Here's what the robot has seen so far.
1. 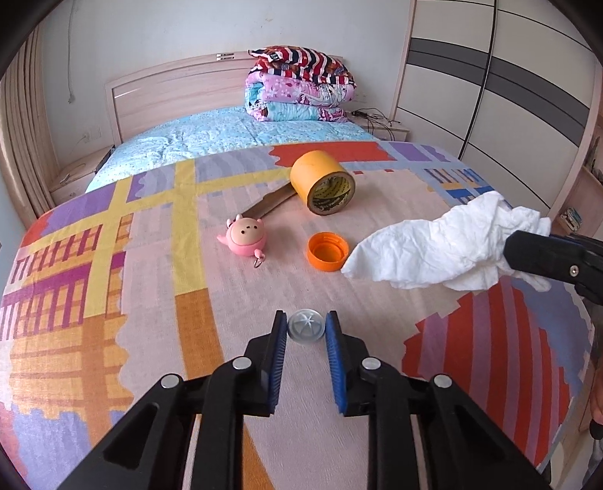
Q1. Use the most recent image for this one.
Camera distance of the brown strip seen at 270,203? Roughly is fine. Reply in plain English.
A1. Roughly 8 in.

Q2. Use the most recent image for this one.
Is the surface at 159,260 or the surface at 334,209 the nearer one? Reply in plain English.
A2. That's the surface at 159,260.

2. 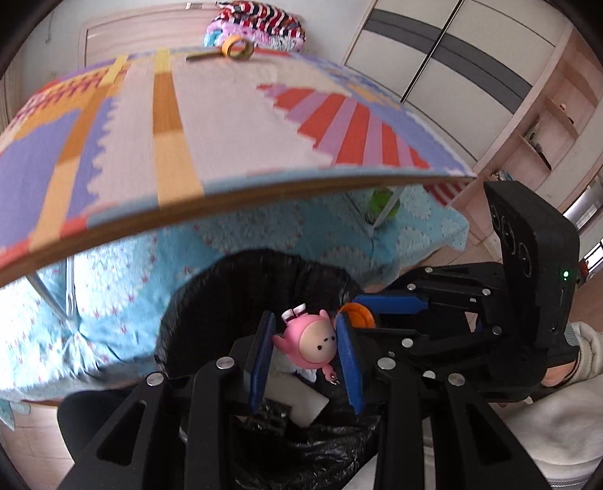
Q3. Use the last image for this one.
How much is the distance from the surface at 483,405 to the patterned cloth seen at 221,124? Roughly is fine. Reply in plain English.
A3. Close to 9 in.

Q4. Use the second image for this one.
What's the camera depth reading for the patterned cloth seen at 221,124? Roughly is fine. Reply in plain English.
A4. The depth is 7 in.

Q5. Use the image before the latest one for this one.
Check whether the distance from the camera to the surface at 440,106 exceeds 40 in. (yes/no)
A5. yes

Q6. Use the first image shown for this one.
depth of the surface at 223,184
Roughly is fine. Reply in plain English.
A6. About 9 in.

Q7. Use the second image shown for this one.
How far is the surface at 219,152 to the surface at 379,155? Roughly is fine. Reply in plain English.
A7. My estimate is 6 in.

